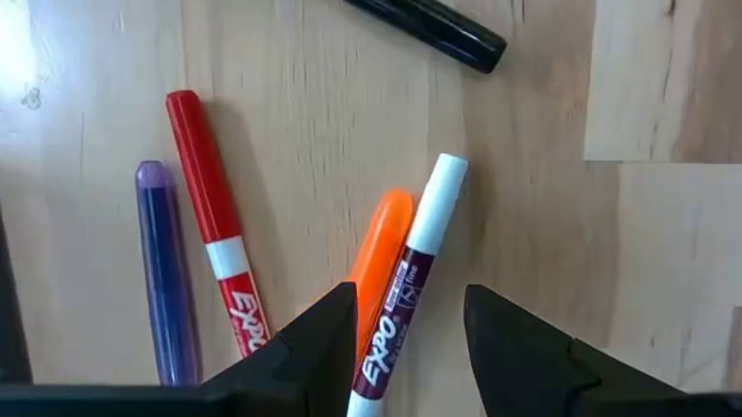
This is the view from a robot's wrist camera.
To put the red marker at (219, 224) on the opposite side of the orange marker at (372, 270) in the camera's view, should it be moved left or right?
Right.

To pass between the red marker at (219, 224) and the orange marker at (372, 270) without going around either, which side of the red marker at (219, 224) should the fingers skim past, left or right?
Right.

